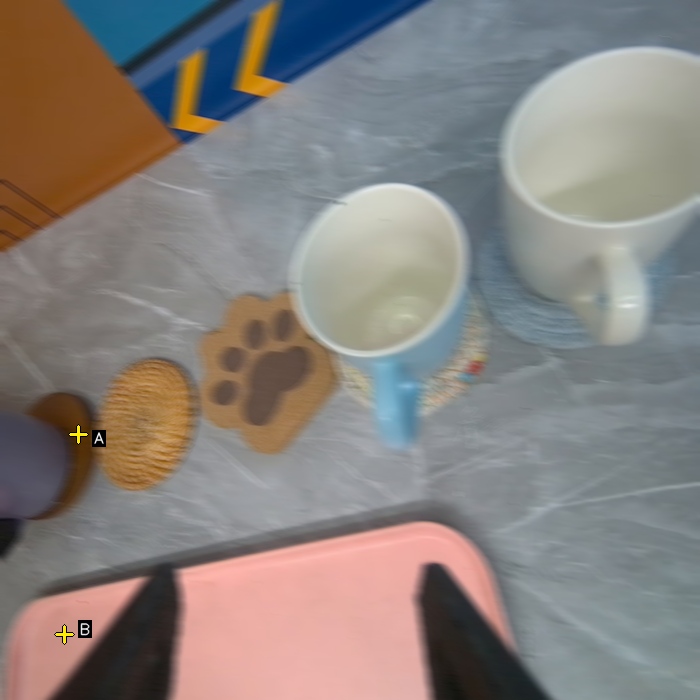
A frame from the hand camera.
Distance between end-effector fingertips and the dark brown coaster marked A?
34.9 centimetres
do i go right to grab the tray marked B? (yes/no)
no
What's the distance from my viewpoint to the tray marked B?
32.8 centimetres
